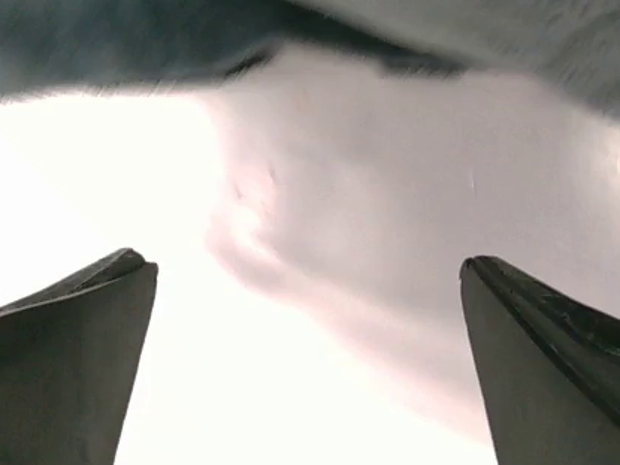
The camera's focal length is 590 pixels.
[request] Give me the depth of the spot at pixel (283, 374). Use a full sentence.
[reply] Looking through the camera, the spot at pixel (283, 374) is about 0.247 m away.
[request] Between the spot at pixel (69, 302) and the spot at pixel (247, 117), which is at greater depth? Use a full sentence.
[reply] Out of the spot at pixel (69, 302) and the spot at pixel (247, 117), the one further from the camera is the spot at pixel (247, 117).
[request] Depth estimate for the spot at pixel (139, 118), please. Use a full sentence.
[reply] The distance from the camera to the spot at pixel (139, 118) is 0.212 m.
